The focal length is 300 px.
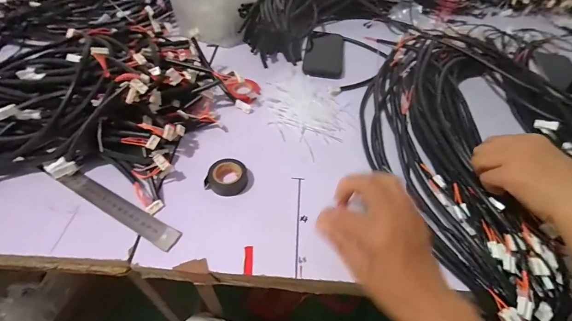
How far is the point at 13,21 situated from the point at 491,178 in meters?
0.907

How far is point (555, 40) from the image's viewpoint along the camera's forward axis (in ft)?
2.269

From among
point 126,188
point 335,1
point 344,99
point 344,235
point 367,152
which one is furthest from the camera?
point 335,1

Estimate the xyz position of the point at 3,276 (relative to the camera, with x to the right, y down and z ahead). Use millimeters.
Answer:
(-725, 298, 772)

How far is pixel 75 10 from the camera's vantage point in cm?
69.7

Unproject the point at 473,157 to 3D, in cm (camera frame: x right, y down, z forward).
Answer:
(23.1, -0.4, 37.0)

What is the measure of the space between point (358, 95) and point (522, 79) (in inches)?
12.36

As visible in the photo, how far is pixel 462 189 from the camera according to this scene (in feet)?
1.267

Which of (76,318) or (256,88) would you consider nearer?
(256,88)

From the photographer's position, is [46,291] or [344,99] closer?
[344,99]

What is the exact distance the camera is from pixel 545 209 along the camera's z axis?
30.3 centimetres

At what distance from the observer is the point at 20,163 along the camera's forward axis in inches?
15.74

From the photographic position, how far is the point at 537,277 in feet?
1.055

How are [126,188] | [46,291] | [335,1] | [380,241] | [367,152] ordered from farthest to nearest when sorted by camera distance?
[46,291], [335,1], [367,152], [126,188], [380,241]

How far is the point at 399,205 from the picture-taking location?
10.33 inches

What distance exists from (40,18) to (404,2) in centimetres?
83.6

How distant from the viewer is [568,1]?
0.766 meters

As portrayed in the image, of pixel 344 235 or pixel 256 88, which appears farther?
pixel 256 88

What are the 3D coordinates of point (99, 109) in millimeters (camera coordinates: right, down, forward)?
(-234, -65, 378)

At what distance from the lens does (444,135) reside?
17.10 inches

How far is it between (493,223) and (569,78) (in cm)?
54.2

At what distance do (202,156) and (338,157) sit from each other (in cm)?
19.9

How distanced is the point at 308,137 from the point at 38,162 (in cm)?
37.6
